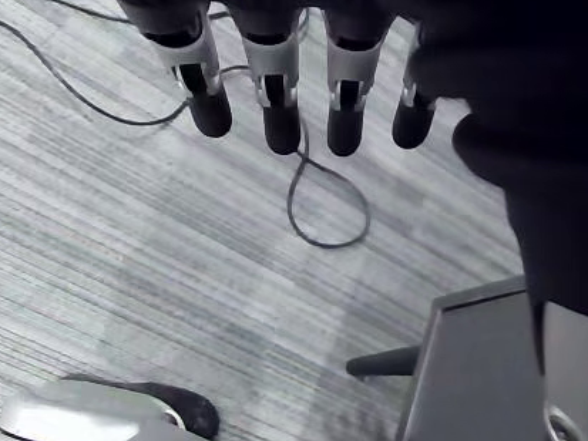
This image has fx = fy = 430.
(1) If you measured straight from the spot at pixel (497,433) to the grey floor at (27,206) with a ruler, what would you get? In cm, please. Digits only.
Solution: 57.1
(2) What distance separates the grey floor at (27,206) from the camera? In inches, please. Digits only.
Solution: 23.0
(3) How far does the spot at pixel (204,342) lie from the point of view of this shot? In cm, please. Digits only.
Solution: 59.6
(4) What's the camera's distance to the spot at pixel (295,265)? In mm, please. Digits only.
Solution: 649
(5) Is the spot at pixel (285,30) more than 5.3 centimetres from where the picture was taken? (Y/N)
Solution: Y.
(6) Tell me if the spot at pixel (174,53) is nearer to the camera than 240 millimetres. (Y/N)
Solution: Y.
